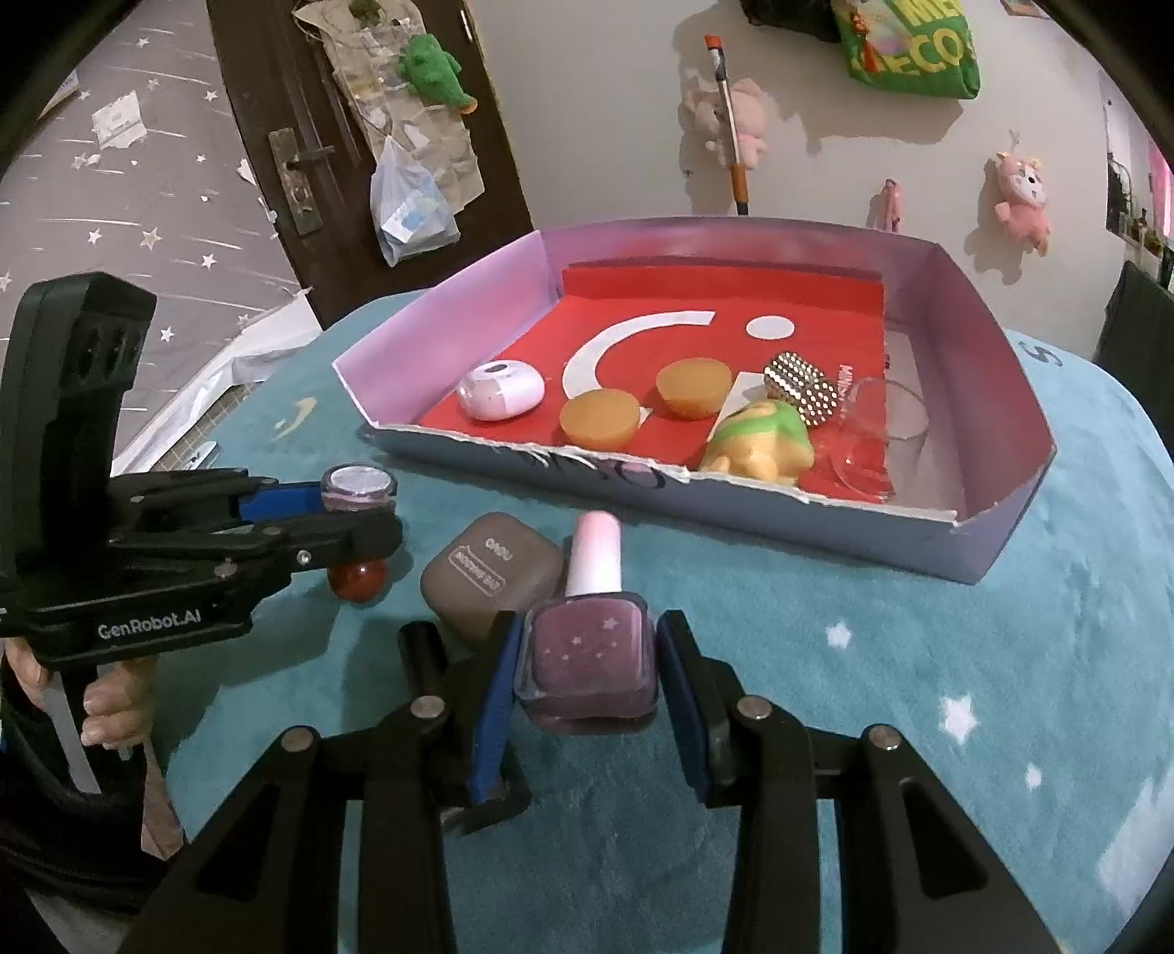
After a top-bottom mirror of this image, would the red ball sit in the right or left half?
Left.
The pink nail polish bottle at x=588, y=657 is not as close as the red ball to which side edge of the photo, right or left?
Left.
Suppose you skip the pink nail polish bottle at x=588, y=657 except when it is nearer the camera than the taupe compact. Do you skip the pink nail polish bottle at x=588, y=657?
No.
